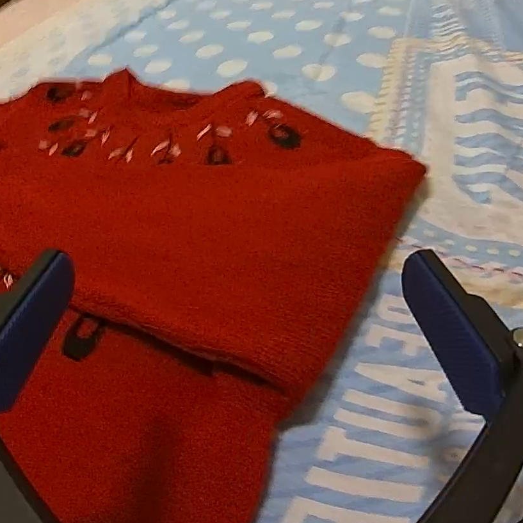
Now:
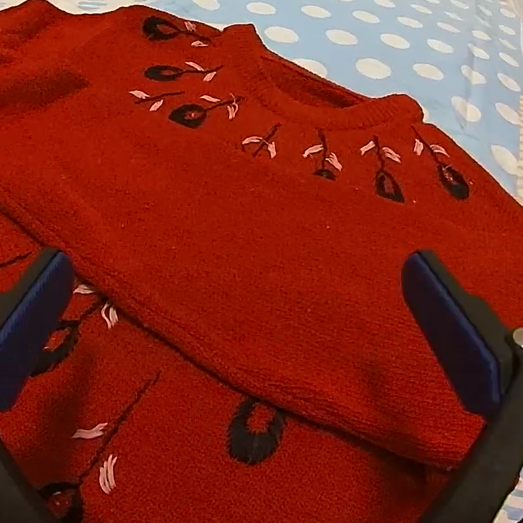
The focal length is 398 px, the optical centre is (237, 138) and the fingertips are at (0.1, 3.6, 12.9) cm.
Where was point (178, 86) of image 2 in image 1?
[69, 131]
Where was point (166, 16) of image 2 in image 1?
[61, 85]
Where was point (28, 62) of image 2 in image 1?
out of view
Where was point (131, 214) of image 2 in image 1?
[25, 223]
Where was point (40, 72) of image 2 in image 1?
out of view
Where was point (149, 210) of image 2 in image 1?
[37, 218]
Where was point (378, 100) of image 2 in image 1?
[221, 91]
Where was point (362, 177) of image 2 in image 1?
[196, 155]
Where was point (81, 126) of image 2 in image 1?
[0, 175]
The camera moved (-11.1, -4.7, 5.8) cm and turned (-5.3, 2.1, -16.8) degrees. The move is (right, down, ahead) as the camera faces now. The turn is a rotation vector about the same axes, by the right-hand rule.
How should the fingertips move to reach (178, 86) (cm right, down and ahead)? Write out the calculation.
Same point in image 1: (69, 131)
Lens distortion: too large to triangulate
Estimated depth: about 27.0 cm
Right of the camera = (x - centre x) * depth / focal length = (178 - 237) * 27.0 / 398 = -4.0 cm
Down from the camera = (y - centre y) * depth / focal length = (86 - 138) * 27.0 / 398 = -3.5 cm
Offset = (right, down, depth) - fingertips = (-4.0, -3.5, 27.0) - (0.1, 3.6, 12.9) = (-4.1, -7.1, 14.1) cm
If I closed now, would that point be between the fingertips? no
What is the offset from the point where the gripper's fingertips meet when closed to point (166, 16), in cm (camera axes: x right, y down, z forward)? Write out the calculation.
Same point in image 1: (61, 85)
Lens distortion: too large to triangulate
Estimated depth: about 31.3 cm
Right of the camera: about -5.8 cm
Down from the camera: about -10.0 cm
Offset = (right, down, depth) - fingertips = (-5.8, -10.0, 31.3) - (0.1, 3.6, 12.9) = (-5.9, -13.6, 18.4) cm
If I closed now, would that point be between the fingertips? no
